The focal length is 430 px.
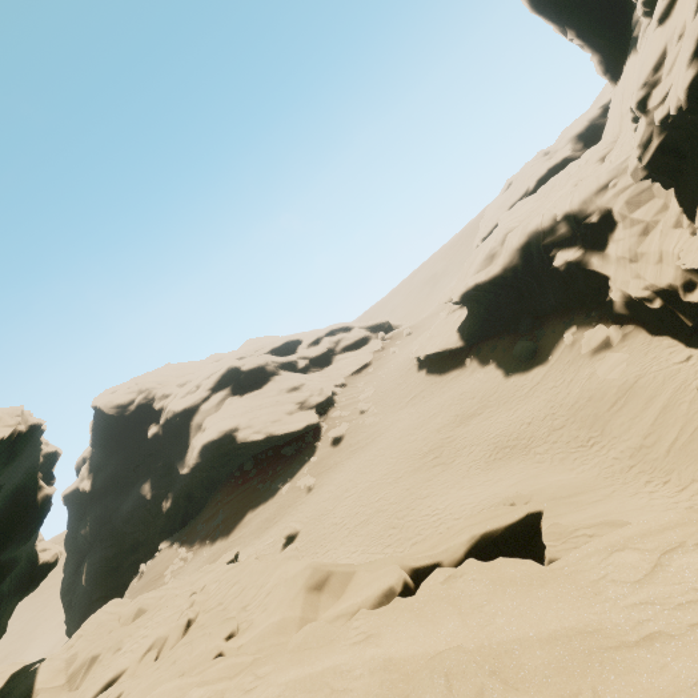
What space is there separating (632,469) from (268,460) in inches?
1297

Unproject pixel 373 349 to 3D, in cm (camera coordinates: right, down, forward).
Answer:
(333, 15, 5671)

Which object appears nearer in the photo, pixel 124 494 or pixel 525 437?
pixel 525 437

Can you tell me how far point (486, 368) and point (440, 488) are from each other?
498 inches

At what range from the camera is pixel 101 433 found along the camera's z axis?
5615cm

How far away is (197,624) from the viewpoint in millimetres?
12242

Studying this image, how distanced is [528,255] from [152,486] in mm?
44941

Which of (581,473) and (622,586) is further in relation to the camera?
(581,473)

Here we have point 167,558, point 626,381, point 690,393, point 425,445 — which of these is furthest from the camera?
point 167,558

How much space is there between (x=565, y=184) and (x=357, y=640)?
31896mm

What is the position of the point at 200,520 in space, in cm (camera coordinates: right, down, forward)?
(-1483, 1719, 4241)

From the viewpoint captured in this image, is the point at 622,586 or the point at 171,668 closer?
the point at 622,586

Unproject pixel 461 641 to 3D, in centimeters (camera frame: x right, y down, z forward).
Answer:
(103, 268, 384)

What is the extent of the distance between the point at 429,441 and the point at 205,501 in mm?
28927

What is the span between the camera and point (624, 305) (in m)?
21.5

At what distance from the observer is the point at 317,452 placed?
3850cm

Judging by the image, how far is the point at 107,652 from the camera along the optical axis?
44.2ft

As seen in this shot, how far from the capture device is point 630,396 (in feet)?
60.1

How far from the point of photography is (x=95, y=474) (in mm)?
55968

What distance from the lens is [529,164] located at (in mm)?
44409

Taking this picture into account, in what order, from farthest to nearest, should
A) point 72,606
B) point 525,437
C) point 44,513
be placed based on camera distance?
point 72,606
point 525,437
point 44,513

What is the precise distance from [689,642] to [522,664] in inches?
48.0

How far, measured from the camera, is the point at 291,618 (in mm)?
9111
